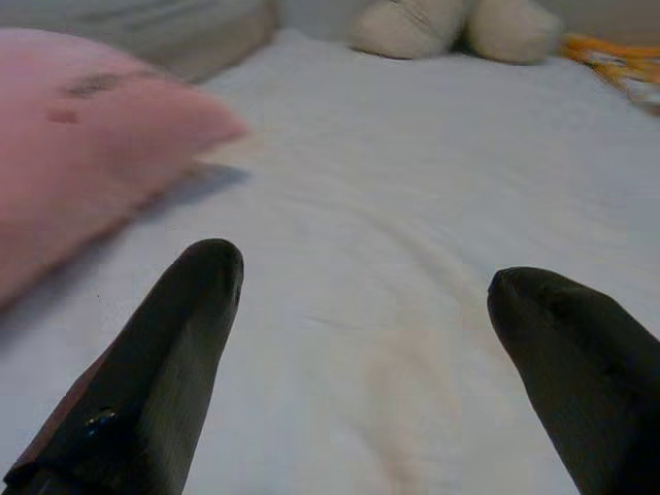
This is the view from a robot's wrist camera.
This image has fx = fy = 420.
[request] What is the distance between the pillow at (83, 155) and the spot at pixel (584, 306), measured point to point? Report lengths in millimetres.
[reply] 304
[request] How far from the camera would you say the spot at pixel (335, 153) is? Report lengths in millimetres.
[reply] 520
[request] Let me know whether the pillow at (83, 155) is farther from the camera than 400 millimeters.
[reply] no
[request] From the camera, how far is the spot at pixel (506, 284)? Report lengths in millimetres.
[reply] 96
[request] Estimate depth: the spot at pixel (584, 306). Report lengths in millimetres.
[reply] 74
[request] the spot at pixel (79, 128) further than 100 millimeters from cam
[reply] yes
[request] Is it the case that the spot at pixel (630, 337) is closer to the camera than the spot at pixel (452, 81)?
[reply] yes
